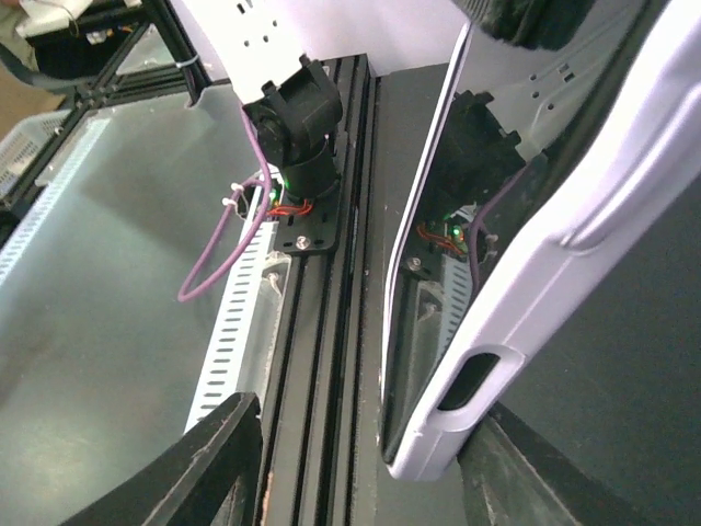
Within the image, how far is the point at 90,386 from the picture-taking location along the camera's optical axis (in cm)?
42.9

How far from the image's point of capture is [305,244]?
0.463m

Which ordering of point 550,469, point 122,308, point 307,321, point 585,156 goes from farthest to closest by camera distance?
point 122,308
point 307,321
point 550,469
point 585,156

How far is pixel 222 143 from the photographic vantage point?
2.089 feet

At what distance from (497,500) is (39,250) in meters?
0.683

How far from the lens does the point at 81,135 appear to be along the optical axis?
0.760 metres

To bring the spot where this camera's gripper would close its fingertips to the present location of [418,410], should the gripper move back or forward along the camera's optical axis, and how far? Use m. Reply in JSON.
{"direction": "back", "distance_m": 0.021}

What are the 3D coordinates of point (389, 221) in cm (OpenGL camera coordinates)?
(4.7, 4.7, -47.2)

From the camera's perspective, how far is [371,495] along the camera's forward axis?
0.314 m

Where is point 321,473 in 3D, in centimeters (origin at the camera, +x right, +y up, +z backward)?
(-0.4, -3.1, -6.4)

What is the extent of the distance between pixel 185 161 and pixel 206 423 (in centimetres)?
61.9

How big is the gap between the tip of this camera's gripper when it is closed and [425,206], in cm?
6.1

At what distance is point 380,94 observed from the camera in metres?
0.627

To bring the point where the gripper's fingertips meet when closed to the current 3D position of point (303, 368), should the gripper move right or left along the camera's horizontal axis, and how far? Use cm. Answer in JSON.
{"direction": "left", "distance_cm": 4.1}

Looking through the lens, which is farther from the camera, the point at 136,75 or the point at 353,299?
the point at 136,75

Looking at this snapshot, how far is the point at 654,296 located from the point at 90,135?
2.798ft

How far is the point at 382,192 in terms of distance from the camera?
1.650ft

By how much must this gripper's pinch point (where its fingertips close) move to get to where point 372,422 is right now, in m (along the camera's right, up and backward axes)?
(0.019, -0.094, -0.251)

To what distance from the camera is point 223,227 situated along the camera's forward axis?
20.62 inches

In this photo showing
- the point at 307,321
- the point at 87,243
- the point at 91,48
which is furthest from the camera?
the point at 91,48

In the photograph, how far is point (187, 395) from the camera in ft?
1.310

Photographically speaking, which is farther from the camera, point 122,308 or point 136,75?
point 136,75

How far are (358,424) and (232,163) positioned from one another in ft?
1.334

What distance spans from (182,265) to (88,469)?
22.3 cm

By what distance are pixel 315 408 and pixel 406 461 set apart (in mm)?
321

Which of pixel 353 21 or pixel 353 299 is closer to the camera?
pixel 353 299

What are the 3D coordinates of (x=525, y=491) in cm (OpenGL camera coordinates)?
(2.7, -3.4, -6.4)
